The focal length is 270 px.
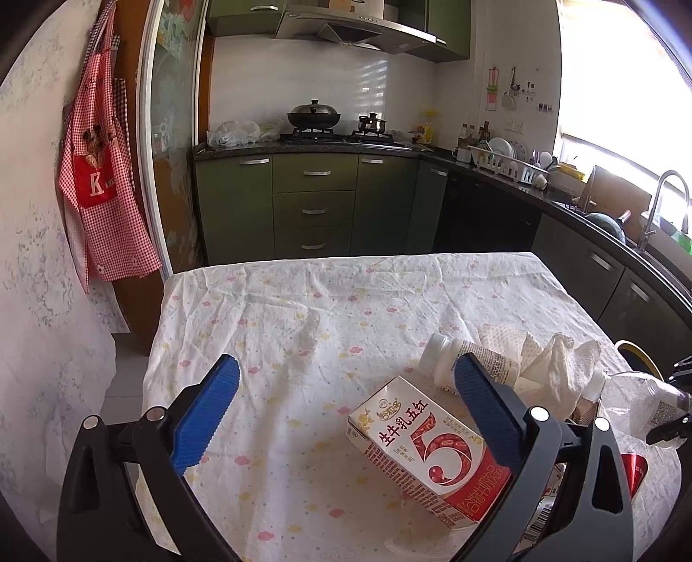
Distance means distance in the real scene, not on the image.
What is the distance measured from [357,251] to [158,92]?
1.412 meters

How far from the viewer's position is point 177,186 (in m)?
0.909

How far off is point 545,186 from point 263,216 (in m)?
1.554

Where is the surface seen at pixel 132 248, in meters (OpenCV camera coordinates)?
(-0.634, -0.110, 0.611)

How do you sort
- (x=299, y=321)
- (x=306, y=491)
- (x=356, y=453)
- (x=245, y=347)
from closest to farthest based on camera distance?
(x=306, y=491), (x=356, y=453), (x=245, y=347), (x=299, y=321)

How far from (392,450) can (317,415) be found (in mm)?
73

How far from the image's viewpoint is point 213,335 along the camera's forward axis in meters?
0.242

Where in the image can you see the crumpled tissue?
[549, 368]

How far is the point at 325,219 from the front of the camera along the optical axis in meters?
1.492

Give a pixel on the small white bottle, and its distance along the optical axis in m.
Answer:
(445, 365), 0.197 m

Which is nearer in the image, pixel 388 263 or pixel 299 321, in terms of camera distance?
pixel 299 321

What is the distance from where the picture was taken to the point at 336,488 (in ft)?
0.464

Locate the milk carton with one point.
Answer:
[426,450]

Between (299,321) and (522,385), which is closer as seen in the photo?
(522,385)

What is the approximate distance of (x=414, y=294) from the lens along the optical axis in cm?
33.3

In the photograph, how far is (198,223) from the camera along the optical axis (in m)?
1.293

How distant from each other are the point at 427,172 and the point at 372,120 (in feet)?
1.635

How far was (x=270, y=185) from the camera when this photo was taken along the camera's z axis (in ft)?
4.229

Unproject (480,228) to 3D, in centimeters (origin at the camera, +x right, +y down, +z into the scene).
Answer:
(64.9, -27.1, 112.2)

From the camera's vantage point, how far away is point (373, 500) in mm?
135
